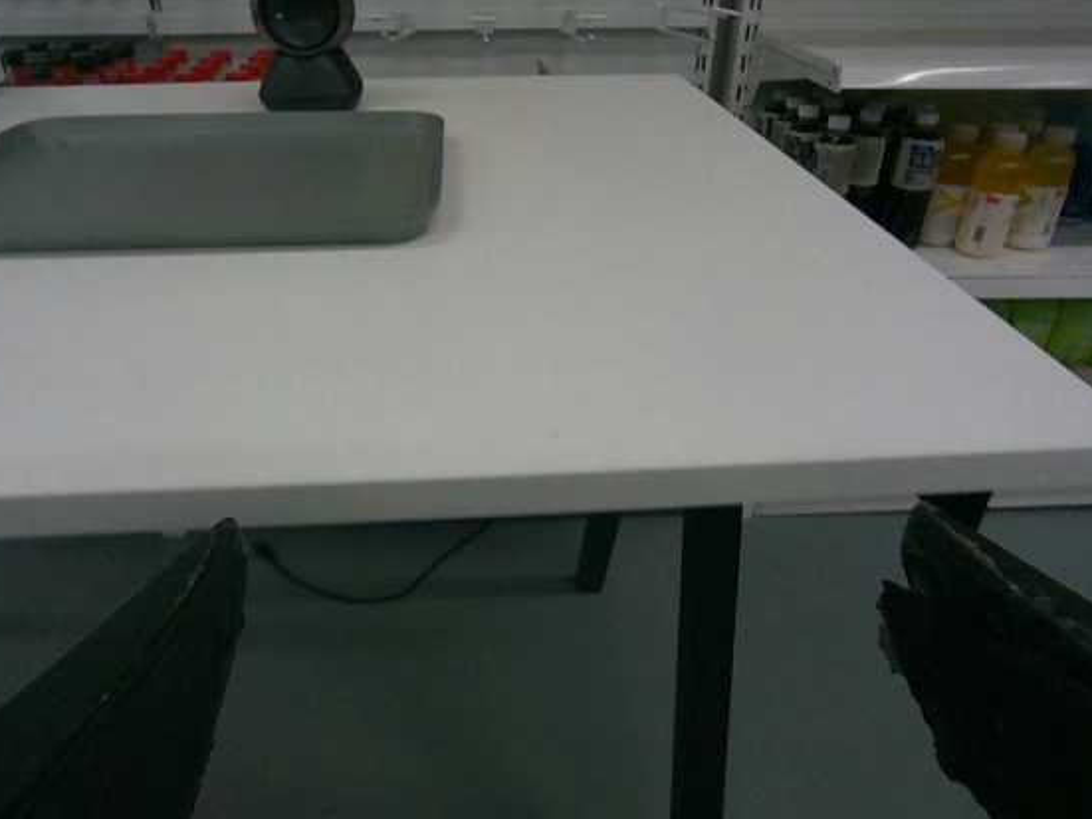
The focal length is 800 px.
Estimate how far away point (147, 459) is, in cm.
29.8
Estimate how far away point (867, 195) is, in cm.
125.7
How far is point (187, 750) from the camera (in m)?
0.084
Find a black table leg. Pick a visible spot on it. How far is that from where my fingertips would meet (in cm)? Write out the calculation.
Where the fingertips would meet: pixel (567, 535), depth ≈ 10.1 cm
Black table leg: pixel (704, 661), depth ≈ 58.0 cm
Forward = object depth - fingertip depth = 58.0 - 10.1 = 47.9 cm
Right of the fingertips ≈ 14.3 cm
Down from the fingertips ≈ 20.2 cm
Straight-line distance = sqrt(forward^2 + right^2 + down^2) = sqrt(47.9^2 + 14.3^2 + 20.2^2) = 53.9 cm
